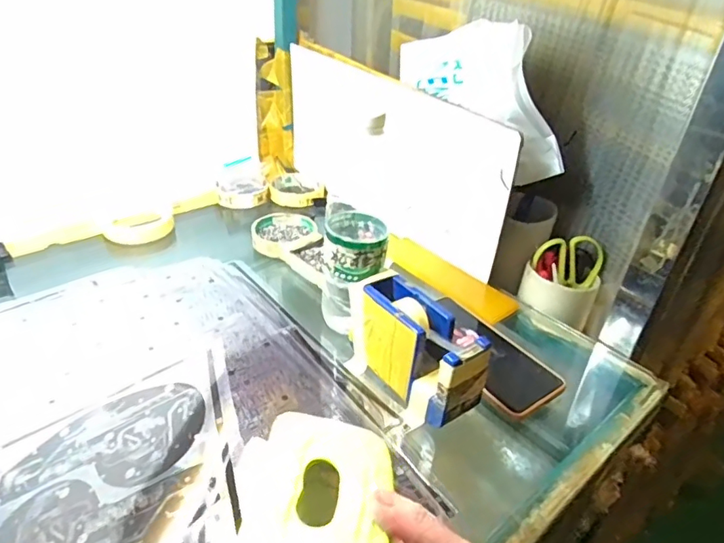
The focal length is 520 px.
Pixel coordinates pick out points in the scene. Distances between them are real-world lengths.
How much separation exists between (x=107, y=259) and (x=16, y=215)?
0.426 feet

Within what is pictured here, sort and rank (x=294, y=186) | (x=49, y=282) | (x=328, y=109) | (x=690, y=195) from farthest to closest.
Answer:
(x=294, y=186)
(x=328, y=109)
(x=49, y=282)
(x=690, y=195)

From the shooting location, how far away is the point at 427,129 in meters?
0.63

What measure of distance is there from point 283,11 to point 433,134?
326 mm

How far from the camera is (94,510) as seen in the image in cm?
28.2

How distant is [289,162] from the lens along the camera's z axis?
884 mm

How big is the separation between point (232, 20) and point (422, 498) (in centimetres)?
70.2

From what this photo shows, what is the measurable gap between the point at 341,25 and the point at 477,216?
54.9 cm

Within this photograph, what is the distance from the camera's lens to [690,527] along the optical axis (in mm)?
1246

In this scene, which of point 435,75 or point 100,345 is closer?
point 100,345

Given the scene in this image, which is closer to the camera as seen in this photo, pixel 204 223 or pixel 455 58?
pixel 455 58

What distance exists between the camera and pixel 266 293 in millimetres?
589

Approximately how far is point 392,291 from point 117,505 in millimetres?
285

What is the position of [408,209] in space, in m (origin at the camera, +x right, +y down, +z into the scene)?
(0.062, -0.083, 0.695)

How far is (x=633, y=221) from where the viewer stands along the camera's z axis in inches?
22.41

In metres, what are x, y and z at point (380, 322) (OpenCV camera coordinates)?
(0.016, 0.045, 0.457)

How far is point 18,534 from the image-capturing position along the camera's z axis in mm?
286

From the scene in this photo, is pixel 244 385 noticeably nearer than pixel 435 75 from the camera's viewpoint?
Yes

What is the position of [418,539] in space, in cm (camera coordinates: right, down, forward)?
(2.8, 13.3, 25.6)

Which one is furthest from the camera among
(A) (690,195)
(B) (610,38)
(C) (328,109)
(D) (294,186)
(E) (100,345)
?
(D) (294,186)

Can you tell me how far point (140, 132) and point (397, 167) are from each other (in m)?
0.39

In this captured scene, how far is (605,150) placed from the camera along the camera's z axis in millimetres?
588

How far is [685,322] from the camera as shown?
0.56m
